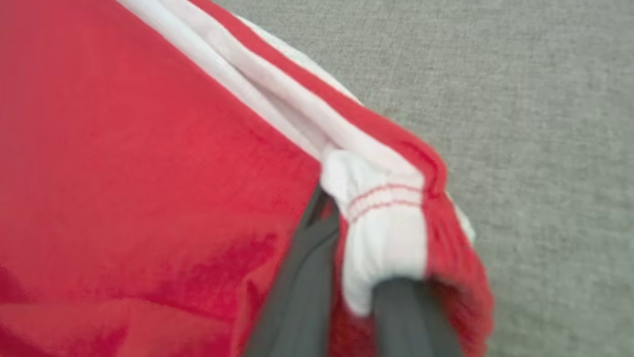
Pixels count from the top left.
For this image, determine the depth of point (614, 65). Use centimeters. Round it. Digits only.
10

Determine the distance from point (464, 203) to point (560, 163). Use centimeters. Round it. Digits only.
3

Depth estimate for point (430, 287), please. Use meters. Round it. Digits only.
0.07

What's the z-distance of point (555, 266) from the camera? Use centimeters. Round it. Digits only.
8

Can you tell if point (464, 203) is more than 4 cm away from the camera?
Yep

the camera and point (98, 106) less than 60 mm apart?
Nope

